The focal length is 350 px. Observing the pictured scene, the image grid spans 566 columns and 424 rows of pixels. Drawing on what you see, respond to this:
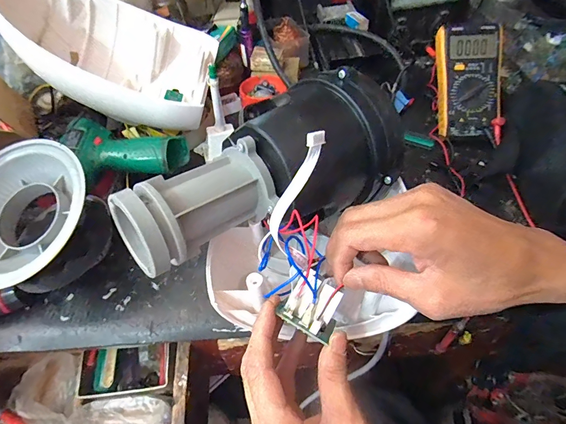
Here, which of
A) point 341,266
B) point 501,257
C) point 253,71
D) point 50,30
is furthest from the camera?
point 253,71

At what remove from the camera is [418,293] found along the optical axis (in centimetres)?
23.2

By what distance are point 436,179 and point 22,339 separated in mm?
534

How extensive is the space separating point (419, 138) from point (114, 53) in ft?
1.540

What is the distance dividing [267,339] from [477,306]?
141 millimetres

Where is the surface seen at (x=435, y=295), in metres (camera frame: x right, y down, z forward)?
(0.099, 0.054, 0.226)

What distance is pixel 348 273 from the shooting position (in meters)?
0.261

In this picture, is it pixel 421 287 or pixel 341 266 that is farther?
pixel 341 266

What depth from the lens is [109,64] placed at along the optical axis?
0.517m

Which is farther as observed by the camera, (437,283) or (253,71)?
(253,71)

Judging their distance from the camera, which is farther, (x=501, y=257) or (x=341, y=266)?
(x=341, y=266)

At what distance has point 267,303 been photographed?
0.264 m

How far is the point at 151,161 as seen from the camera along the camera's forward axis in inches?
16.79

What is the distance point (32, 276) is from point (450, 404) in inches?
36.77

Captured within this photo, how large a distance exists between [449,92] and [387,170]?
0.904 feet

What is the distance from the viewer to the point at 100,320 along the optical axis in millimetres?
373

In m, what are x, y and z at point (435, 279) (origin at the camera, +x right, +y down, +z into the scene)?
(0.100, 0.044, 0.228)

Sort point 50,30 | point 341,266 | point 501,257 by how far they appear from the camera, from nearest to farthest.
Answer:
point 501,257 < point 341,266 < point 50,30

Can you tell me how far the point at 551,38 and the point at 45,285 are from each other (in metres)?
0.710

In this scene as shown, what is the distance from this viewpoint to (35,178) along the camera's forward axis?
38.4 centimetres

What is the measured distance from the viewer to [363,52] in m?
0.619

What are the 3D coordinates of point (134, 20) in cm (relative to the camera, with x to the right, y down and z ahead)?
(-21.5, -27.7, 50.2)

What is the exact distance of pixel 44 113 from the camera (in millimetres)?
523
